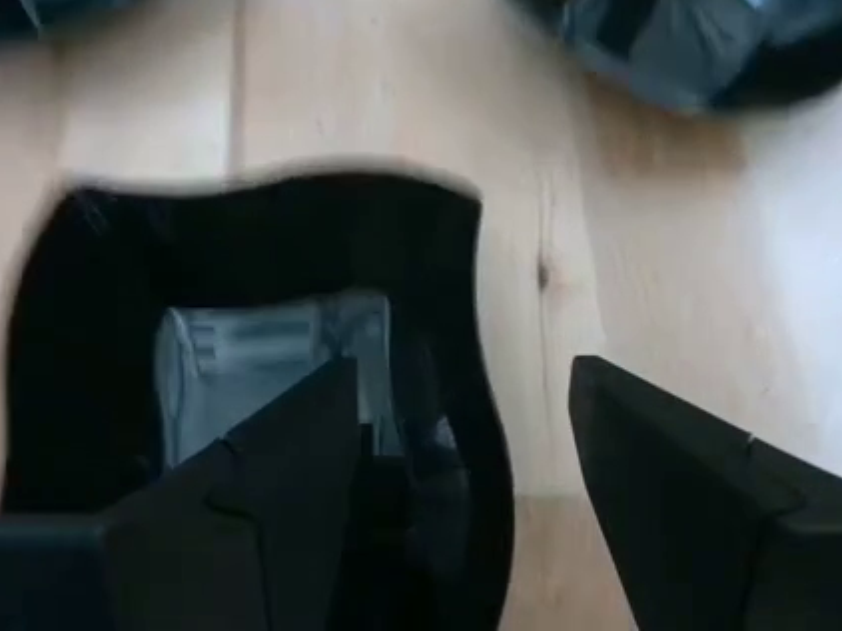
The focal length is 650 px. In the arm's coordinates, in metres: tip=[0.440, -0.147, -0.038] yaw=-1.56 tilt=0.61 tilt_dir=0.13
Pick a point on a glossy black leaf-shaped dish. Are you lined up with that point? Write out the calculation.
Glossy black leaf-shaped dish: at (727, 10)
Where the gripper would land if it went straight down: (469, 404)
Gap right in the image ≈ 0.064 m
Gap up in the image ≈ 0.091 m
Image right, in the arm's axes = (cos(yaw), sin(yaw)) = (cos(-1.56), sin(-1.56)) = (0.011, -1.000)
Image up, in the arm's axes = (-sin(yaw), cos(yaw)) = (1.000, 0.011)
Move = gap right * image right + gap up * image up = 0.064 * (0.011, -1.000) + 0.091 * (1.000, 0.011) = (0.092, -0.063) m
Target = tip + move = (0.440, -0.147) + (0.092, -0.063) = (0.532, -0.210) m
Length of the move = sqrt(0.092^2 + (-0.063)^2) = 0.112 m
Lined up (within 0.02 m)? 0.112 >= 0.02, so no
